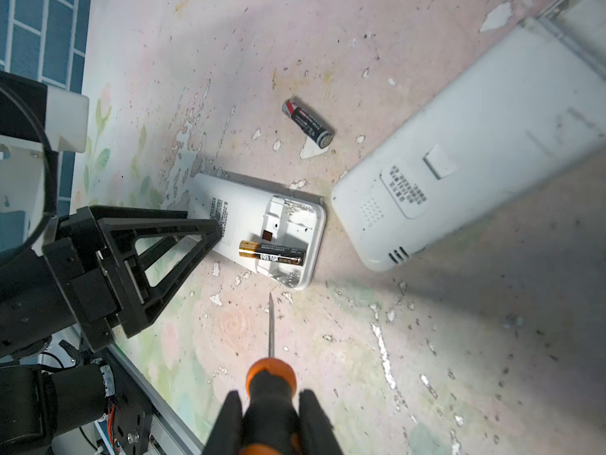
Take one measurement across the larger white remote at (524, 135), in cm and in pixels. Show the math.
Physical size: about 5.4 cm
Edge pixels: (480, 58), (548, 178)
Apparent size = sqrt((548 - 480)^2 + (178 - 58)^2) = 138 px
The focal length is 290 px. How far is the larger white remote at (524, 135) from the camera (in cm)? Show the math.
Distance from the camera = focal length * physical size / apparent size = 290 * 5.4 / 138 = 11.3 cm
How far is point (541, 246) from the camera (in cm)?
11.9
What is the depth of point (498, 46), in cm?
11.8
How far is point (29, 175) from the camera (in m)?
0.17
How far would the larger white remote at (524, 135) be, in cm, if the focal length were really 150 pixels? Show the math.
Distance from the camera = focal length * physical size / apparent size = 150 * 5.4 / 138 = 5.9 cm
